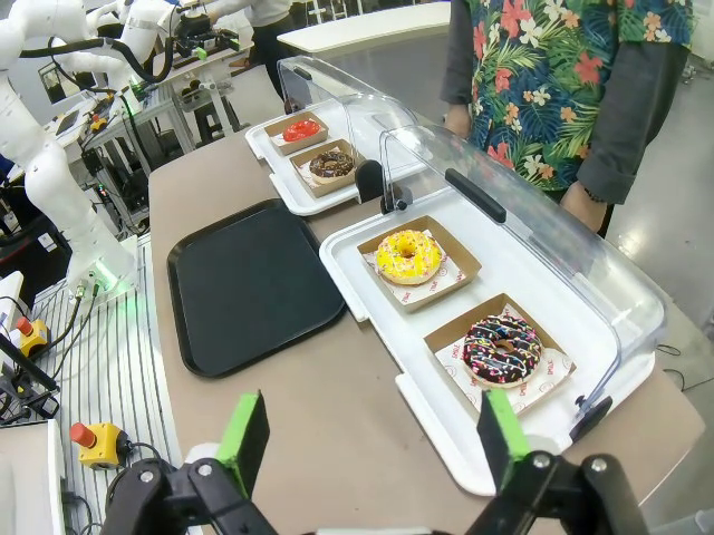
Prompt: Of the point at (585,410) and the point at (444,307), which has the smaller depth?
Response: the point at (585,410)

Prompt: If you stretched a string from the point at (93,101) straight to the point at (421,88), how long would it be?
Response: 229.7 cm

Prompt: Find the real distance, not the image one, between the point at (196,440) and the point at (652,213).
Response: 215.1 cm

